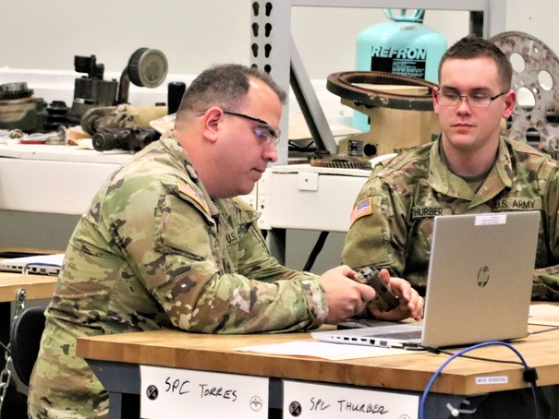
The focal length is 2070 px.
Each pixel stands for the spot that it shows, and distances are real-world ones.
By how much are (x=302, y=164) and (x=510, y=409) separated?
2.49 m

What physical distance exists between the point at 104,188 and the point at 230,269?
50cm

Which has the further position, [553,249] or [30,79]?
[30,79]

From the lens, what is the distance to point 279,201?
6.83 metres

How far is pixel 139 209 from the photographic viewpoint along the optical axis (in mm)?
4191

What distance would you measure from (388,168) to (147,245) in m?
1.75

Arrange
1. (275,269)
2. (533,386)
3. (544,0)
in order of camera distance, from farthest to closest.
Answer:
1. (544,0)
2. (275,269)
3. (533,386)

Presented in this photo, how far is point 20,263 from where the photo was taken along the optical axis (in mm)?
6037

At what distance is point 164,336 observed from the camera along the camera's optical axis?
13.4 ft

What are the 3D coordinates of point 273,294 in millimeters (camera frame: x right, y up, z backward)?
(-13, -176, -4268)

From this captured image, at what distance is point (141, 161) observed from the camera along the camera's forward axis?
4.36m

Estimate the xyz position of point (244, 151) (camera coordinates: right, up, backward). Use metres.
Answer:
(-0.08, 0.12, -4.44)

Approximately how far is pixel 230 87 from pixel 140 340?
2.41 ft

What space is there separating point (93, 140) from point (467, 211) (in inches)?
81.9

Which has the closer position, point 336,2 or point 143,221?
point 143,221

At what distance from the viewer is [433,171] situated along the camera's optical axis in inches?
223

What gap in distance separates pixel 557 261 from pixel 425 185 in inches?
17.1

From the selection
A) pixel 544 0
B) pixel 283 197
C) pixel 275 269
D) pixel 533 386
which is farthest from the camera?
pixel 544 0

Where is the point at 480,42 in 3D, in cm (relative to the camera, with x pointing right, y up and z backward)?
(54, 45, -562)

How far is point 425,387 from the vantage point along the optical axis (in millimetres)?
3489

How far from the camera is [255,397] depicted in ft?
12.3

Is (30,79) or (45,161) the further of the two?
(30,79)

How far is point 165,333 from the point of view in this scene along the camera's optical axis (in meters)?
4.17
